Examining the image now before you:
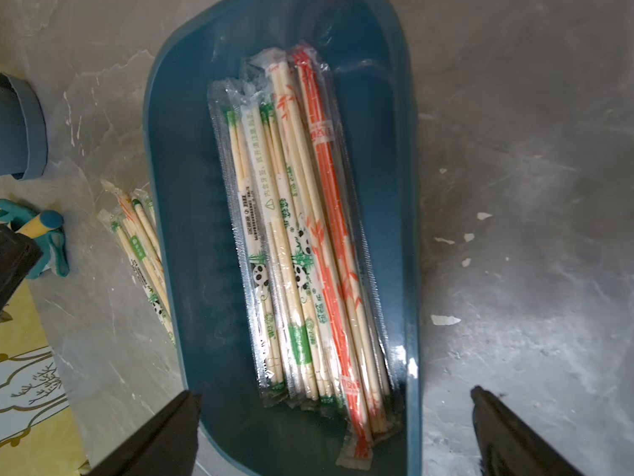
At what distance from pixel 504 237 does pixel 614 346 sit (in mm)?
66

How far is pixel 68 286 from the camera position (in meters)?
0.449

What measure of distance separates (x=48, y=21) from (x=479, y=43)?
48.3cm

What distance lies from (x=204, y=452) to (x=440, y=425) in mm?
278

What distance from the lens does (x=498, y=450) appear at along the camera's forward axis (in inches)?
2.83

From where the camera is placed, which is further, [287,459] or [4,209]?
[4,209]

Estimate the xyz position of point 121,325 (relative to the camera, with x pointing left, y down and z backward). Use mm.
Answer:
(258, 109, -380)

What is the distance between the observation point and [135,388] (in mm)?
389

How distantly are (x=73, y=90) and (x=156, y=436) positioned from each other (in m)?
0.424

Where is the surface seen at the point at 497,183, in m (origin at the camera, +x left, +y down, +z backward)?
(-0.093, -0.026, -0.144)

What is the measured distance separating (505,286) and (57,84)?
519 mm

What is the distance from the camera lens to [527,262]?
5.58 inches

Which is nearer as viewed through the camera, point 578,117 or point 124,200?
point 578,117

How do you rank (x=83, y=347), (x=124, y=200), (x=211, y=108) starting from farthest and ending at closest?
(x=83, y=347)
(x=124, y=200)
(x=211, y=108)

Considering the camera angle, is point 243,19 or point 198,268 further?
point 198,268

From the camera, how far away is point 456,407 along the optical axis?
0.170m

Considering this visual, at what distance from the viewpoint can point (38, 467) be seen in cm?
52.4

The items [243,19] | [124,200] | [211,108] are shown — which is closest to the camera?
[243,19]

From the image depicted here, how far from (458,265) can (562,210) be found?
5.2 centimetres

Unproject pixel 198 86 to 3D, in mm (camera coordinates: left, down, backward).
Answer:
(74, -89, -183)

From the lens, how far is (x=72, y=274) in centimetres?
43.5

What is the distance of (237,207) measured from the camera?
208mm

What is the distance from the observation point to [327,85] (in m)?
0.174
